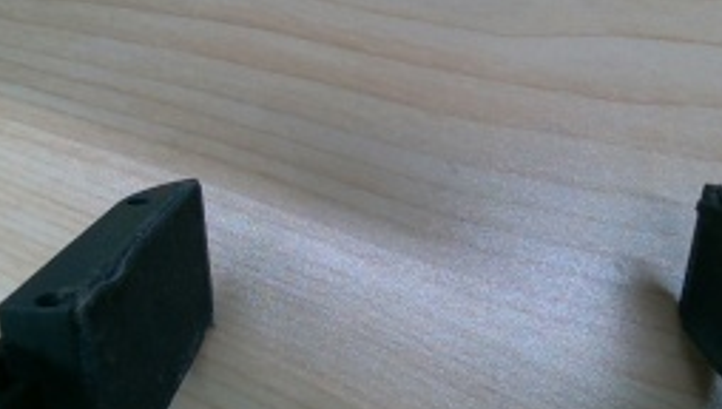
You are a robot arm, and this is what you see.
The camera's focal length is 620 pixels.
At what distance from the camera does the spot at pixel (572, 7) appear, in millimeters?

130

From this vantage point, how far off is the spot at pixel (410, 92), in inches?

5

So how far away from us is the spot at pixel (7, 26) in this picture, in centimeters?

13

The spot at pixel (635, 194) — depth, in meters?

0.11

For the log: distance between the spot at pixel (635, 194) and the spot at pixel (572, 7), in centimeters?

5

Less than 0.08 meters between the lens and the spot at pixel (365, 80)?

Nope

